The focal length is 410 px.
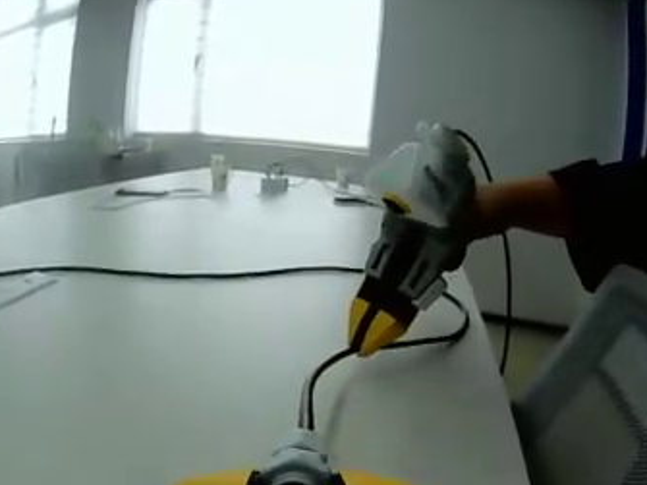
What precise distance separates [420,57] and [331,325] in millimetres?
2212

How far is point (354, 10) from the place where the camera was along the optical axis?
7.456 ft

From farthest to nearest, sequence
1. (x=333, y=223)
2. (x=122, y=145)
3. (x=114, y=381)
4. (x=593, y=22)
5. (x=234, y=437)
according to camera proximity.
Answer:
(x=122, y=145)
(x=593, y=22)
(x=333, y=223)
(x=114, y=381)
(x=234, y=437)

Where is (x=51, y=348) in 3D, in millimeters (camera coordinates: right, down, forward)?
(-264, 97, 324)

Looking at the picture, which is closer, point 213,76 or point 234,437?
point 234,437

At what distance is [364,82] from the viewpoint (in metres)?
2.372

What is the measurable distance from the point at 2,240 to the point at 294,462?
0.812 metres

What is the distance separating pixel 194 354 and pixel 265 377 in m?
0.076

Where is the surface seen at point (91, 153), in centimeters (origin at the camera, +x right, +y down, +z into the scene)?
(-155.8, -64.8, 242.9)

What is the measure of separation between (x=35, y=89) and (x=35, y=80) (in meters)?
0.099

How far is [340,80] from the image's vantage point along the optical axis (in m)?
2.403

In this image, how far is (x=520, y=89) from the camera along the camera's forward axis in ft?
6.955

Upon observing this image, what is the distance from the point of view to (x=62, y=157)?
2.503 meters

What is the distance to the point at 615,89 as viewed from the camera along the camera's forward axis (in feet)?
6.379

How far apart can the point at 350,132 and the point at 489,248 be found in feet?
3.630

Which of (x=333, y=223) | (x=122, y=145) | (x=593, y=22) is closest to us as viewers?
(x=333, y=223)

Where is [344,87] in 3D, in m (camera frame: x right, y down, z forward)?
(0.140, -0.957, 2.405)

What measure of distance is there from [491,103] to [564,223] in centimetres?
214.1

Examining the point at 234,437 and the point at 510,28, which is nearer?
the point at 234,437

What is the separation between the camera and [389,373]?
1.220ft

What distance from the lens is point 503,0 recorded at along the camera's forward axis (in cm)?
201.7

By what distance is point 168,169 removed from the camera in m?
2.758

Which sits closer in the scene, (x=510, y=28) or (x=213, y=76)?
(x=510, y=28)
